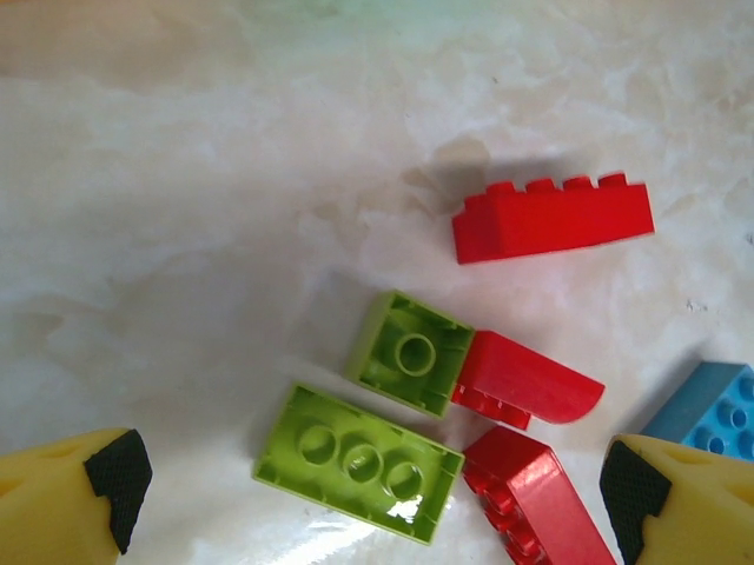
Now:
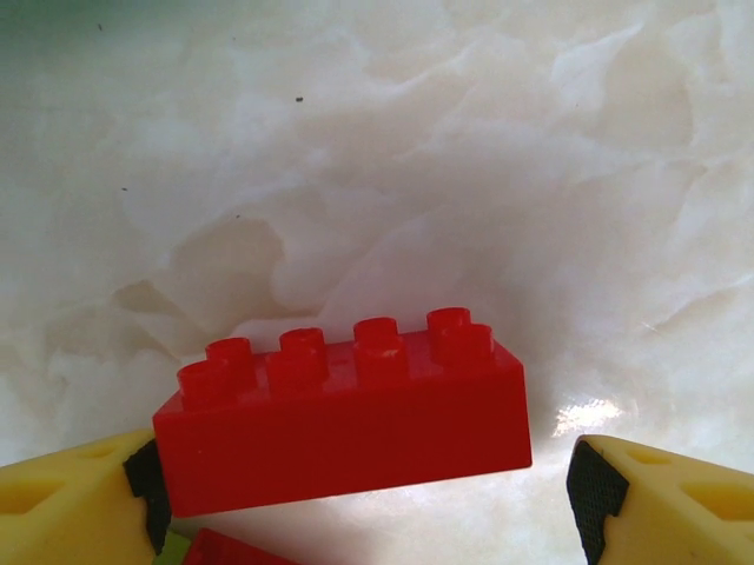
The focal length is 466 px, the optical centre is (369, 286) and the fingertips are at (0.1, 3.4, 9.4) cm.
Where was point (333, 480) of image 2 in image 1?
[559, 241]
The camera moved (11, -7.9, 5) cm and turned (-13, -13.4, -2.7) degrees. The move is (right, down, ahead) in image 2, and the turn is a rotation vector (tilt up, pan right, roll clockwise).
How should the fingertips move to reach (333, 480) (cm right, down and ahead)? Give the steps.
In image 1: (559, 241)
Lens distortion: small
Corrected for the turn = (559, 241) rotated by (13, 13.4, 2.7) degrees = (723, 129)
Shift in x = 723 - 333 = 390 px
Pixels from centre = 723 - 369 = 354 px
Depth = (focal length × move right - pixels from centre × move ahead) / shift = (466 × 11 - 354 × 5) / 390 = (5126 - 1770) / 390 = 3356 / 390 = 8.6 cm
Right of the camera = (x - centre x) × depth / focal length = (333 - 369) × 8.6 / 466 = -0.7 cm
Down from the camera = (y - centre y) × depth / focal length = (480 - 286) × 8.6 / 466 = 3.6 cm
From the fingertips = (right, down, depth) - fingertips = (-0.7, 3.6, 8.6) - (0.1, 3.4, 9.4) = (-0.8, 0.2, -0.8) cm
Between the fingers? yes
